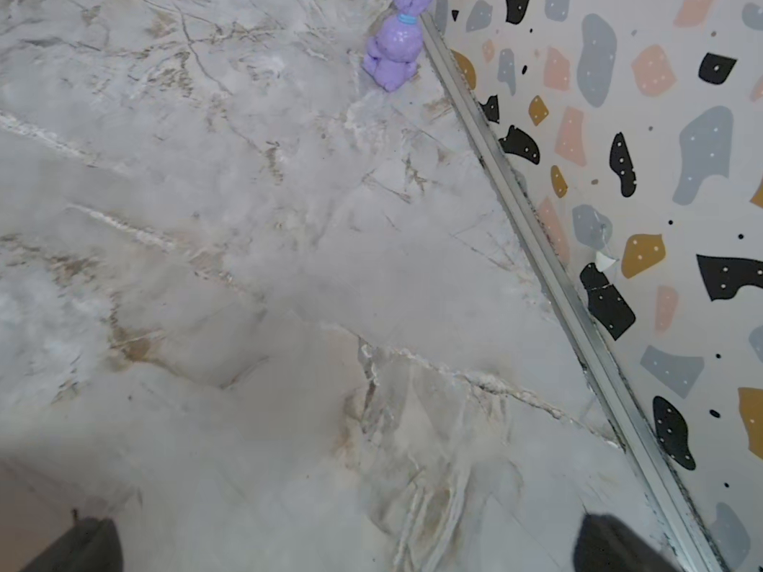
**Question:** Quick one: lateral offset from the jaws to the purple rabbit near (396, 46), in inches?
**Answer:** Right 1.2 in.

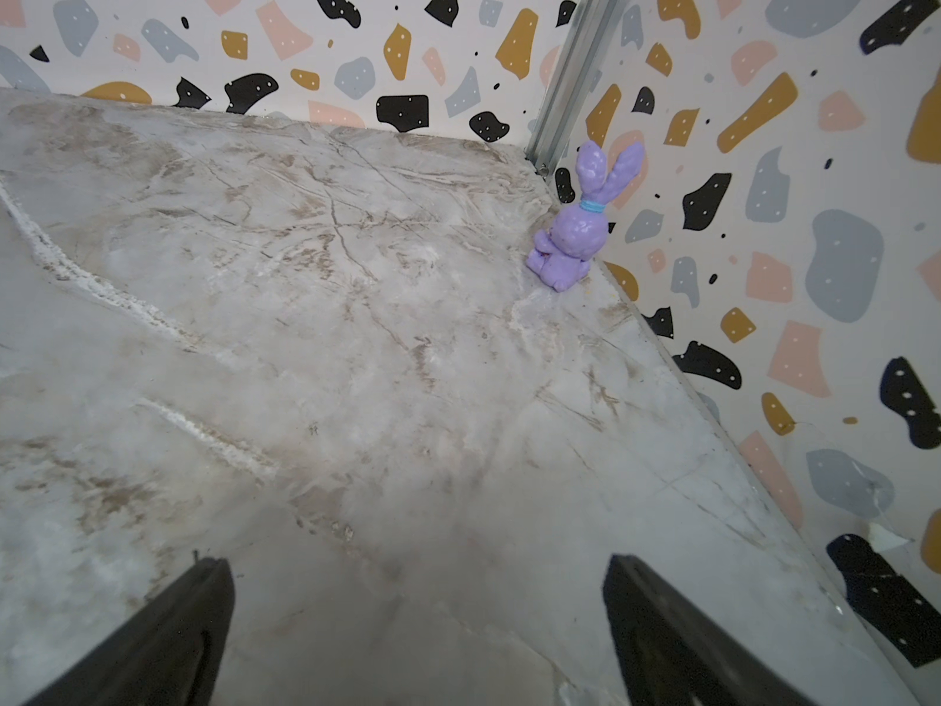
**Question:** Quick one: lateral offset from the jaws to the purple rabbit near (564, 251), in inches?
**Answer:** Right 3.6 in.

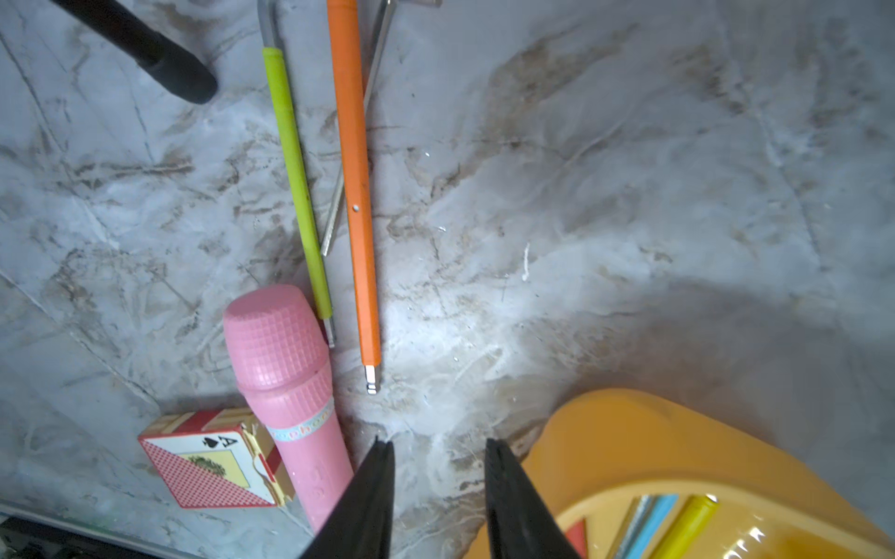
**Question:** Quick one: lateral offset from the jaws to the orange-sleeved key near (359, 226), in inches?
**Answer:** Left 1.6 in.

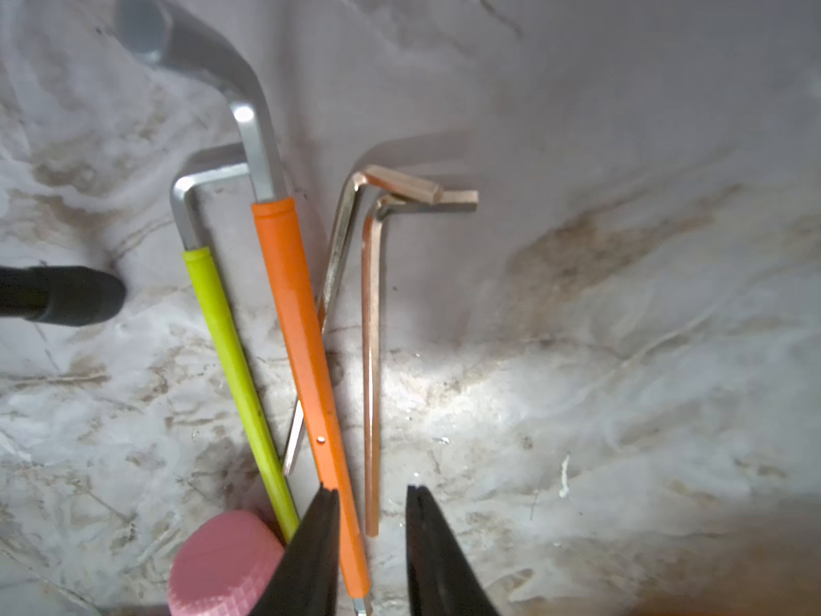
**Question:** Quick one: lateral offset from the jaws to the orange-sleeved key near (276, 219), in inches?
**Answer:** Left 1.0 in.

